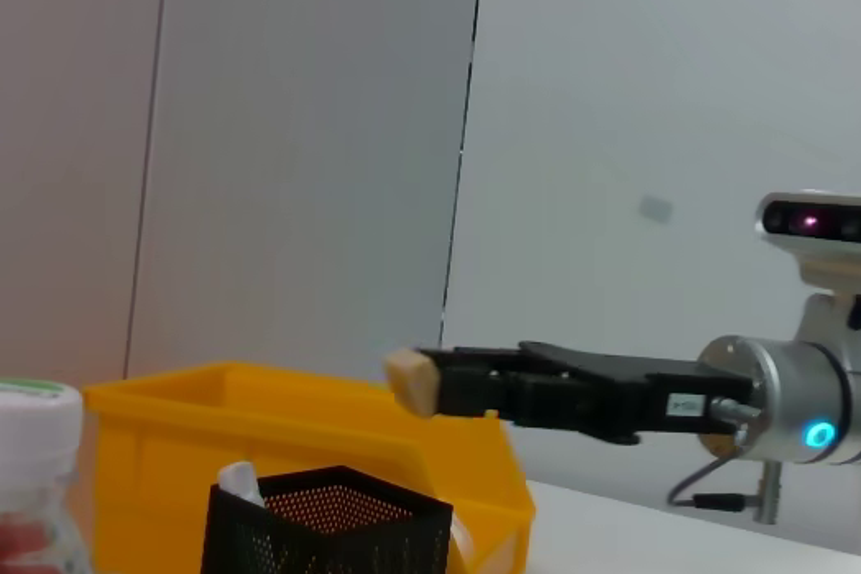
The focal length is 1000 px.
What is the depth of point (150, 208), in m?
0.612
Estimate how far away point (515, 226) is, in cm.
95.5
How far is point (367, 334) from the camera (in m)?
0.858
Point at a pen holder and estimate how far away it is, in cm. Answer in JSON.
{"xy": [326, 566], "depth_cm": 36.2}
